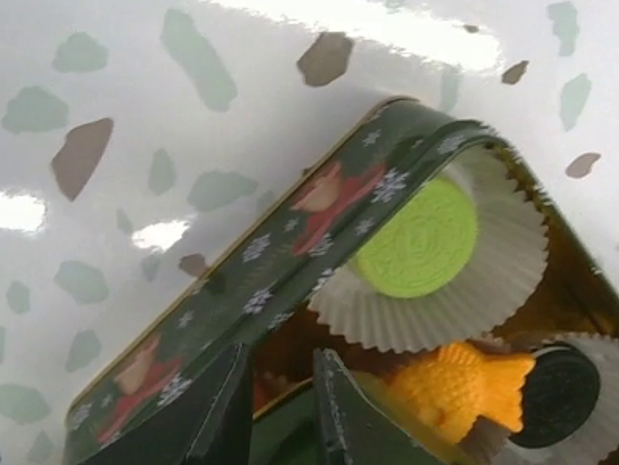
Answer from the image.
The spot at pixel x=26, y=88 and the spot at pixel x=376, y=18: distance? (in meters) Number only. 0.105
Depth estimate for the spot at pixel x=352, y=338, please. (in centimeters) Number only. 20.3
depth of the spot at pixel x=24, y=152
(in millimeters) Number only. 181
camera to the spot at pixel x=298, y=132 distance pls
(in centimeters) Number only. 20.0
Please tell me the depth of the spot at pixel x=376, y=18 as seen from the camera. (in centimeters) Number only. 19.3
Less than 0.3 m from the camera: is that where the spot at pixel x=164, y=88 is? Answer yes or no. yes
